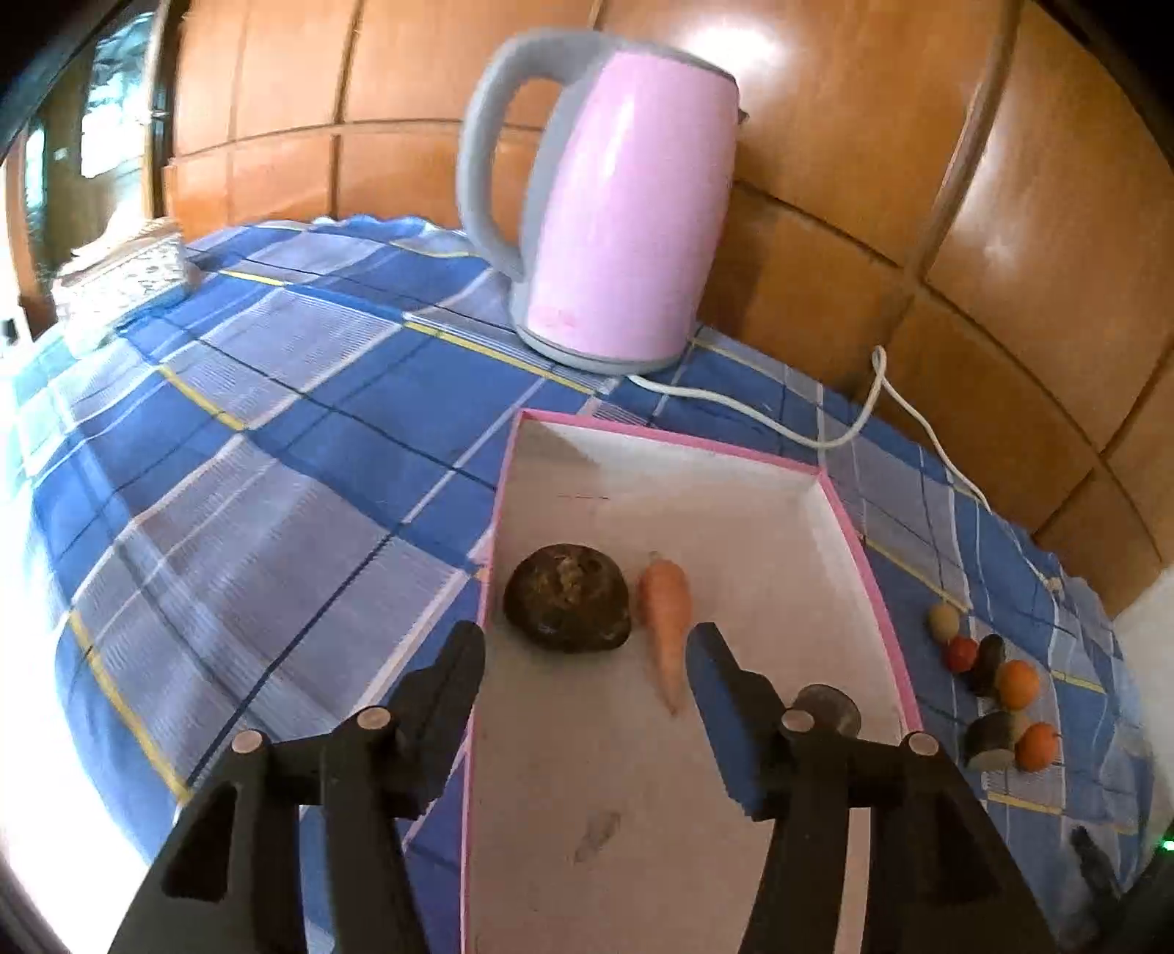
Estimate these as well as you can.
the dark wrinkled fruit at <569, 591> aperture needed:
4.8cm
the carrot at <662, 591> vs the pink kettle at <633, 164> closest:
the carrot
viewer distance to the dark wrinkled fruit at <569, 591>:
16.3cm
